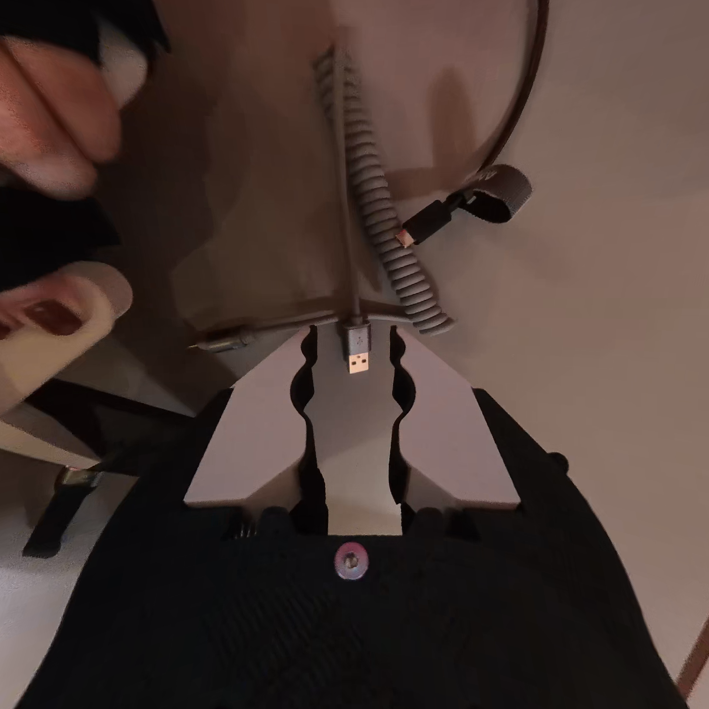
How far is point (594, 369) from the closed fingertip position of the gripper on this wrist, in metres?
0.153

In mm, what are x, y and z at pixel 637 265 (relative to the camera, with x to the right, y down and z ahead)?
(160, -50, 168)

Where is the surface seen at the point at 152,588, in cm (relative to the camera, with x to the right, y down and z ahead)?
(-3.4, 3.9, 5.0)

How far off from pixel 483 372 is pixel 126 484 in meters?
0.233

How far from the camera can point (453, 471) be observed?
69 mm

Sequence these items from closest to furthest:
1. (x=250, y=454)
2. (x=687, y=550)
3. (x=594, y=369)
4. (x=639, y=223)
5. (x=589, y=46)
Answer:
1. (x=250, y=454)
2. (x=589, y=46)
3. (x=639, y=223)
4. (x=594, y=369)
5. (x=687, y=550)

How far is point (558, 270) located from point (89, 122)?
0.681 feet

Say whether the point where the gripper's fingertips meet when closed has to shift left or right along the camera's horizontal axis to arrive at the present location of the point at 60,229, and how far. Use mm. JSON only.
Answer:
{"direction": "left", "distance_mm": 98}

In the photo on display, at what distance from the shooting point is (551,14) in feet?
0.448

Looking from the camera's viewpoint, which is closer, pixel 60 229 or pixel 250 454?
pixel 250 454

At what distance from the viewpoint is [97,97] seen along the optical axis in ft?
0.274

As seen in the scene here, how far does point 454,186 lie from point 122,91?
0.138m

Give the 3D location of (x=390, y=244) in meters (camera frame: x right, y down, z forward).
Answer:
(0.017, -0.053, 0.144)

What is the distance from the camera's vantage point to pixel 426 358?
10.9 cm

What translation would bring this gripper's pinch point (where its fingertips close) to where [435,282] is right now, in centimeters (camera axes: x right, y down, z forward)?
(4.5, -2.7, 1.2)

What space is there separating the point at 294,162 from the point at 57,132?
0.089m

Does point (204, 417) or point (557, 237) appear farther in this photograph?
point (557, 237)

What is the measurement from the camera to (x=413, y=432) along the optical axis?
0.079m

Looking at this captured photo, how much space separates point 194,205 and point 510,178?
146 millimetres

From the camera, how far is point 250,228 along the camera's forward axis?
153 millimetres

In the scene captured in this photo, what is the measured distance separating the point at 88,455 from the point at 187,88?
0.547 feet

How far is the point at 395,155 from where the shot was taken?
0.148 m

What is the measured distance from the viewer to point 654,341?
0.181 metres

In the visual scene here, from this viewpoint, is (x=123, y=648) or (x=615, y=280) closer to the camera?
(x=123, y=648)

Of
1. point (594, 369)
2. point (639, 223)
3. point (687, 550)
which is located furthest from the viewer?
point (687, 550)

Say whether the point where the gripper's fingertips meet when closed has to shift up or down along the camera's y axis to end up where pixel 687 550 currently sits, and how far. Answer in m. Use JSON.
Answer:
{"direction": "down", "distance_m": 0.162}

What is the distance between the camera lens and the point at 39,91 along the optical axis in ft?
0.247
